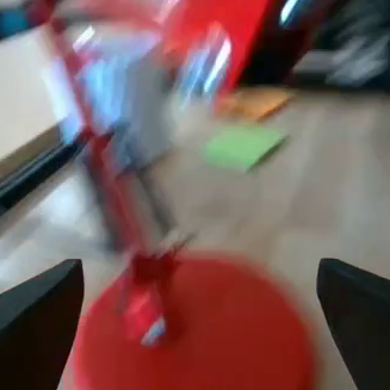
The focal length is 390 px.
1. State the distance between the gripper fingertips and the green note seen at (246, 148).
~358 millimeters
